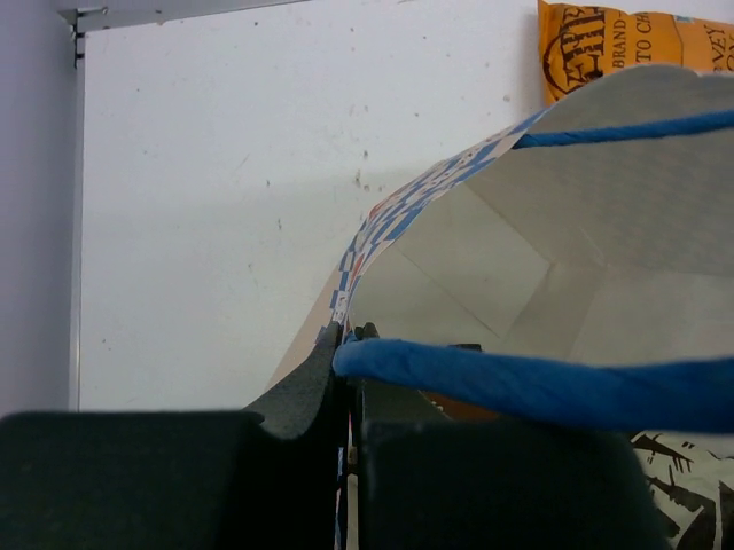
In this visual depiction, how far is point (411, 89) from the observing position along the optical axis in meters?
0.484

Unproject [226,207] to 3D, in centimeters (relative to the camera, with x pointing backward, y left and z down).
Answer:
(-46.6, 15.4, -7.4)

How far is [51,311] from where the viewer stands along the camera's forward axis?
1.487ft

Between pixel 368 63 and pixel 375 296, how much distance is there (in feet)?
0.876

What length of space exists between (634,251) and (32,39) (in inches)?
24.80

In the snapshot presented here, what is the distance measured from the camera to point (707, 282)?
0.840 feet

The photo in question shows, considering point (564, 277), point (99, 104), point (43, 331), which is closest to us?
point (564, 277)

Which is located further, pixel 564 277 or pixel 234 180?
pixel 234 180

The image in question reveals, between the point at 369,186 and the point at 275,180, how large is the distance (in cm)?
9.9

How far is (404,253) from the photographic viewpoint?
1.370ft

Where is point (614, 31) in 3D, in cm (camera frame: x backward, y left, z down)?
(-41.2, -22.4, -23.1)

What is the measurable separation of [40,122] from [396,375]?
0.570 m

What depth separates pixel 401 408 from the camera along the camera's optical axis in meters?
0.075

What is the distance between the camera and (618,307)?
32.8cm

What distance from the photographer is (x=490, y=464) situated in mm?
34

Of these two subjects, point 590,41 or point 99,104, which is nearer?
point 590,41

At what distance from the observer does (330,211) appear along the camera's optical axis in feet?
1.509

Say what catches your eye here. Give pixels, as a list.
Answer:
- blue string handle (539, 390)
